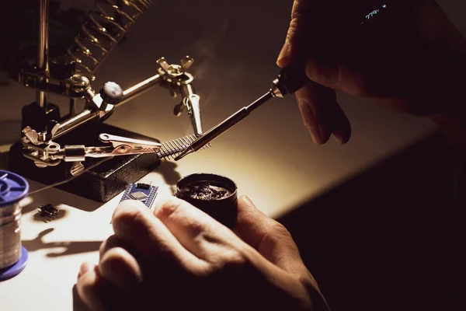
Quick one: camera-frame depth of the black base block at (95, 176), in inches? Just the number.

21.5

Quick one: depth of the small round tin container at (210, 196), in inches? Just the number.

19.0

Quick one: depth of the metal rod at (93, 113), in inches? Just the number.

21.4

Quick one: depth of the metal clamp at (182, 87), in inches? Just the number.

23.9

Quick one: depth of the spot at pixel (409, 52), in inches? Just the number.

16.6

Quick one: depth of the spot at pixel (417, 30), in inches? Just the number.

17.1

